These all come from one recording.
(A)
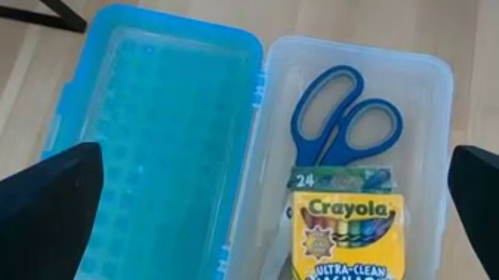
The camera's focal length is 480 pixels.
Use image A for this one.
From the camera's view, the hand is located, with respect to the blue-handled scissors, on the left.
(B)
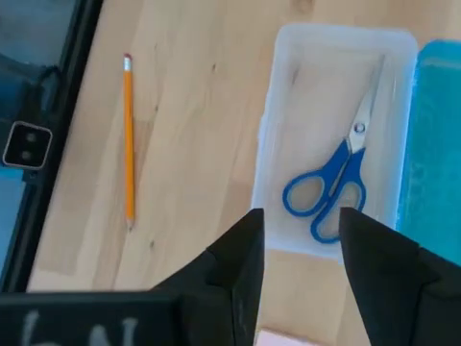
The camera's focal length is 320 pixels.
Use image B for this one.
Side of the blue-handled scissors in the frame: right.
